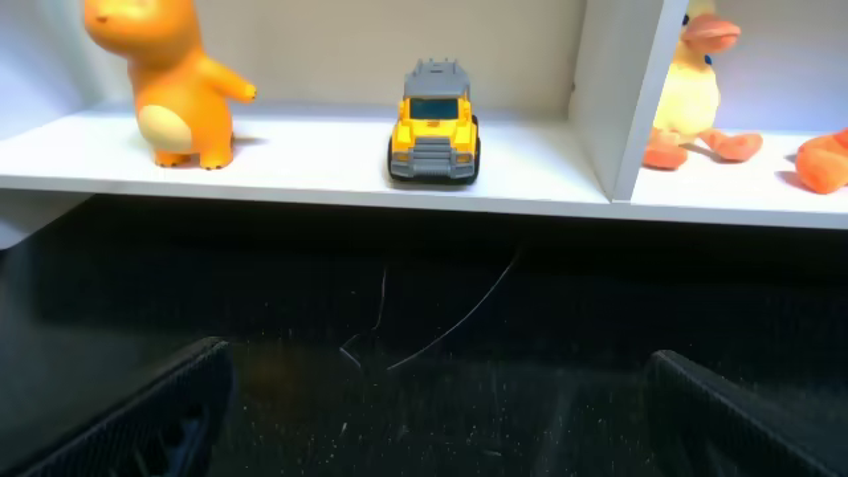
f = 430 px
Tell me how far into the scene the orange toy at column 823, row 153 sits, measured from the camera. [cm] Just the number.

27.7

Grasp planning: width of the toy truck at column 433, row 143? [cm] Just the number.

5.2

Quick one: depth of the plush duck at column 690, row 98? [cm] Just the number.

31.7

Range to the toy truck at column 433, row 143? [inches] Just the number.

10.8

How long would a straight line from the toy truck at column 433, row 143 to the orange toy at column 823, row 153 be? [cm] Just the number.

25.3

